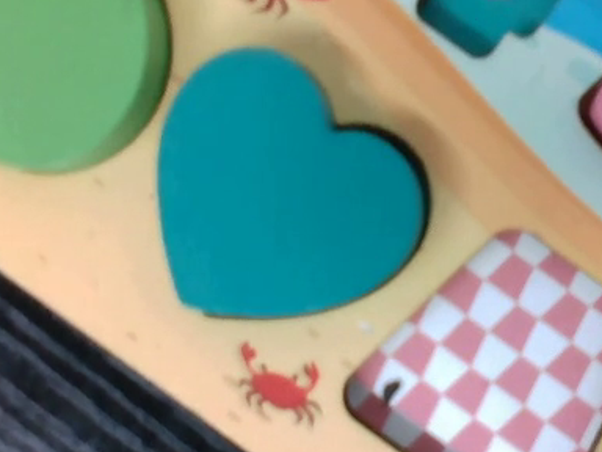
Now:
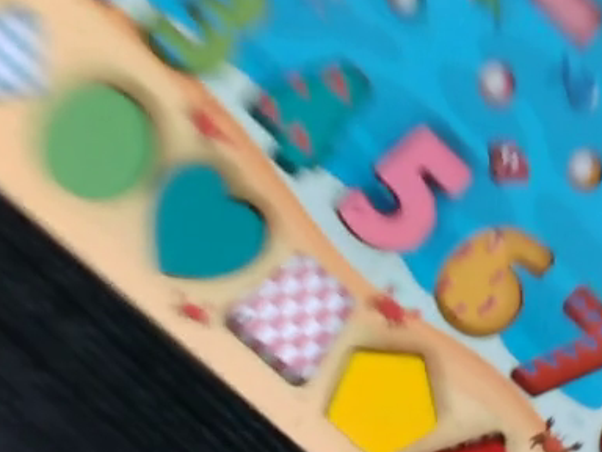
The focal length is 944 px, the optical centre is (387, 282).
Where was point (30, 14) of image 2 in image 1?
out of view
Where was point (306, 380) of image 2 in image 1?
out of view
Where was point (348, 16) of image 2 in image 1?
out of view
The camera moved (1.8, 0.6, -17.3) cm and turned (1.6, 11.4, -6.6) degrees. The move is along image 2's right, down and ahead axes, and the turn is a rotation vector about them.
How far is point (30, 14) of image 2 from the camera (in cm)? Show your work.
In image 1: out of view, so can't triangulate
Depth ≈ 28.7 cm
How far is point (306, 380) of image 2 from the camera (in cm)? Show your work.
In image 1: out of view, so can't triangulate
Depth ≈ 30.5 cm
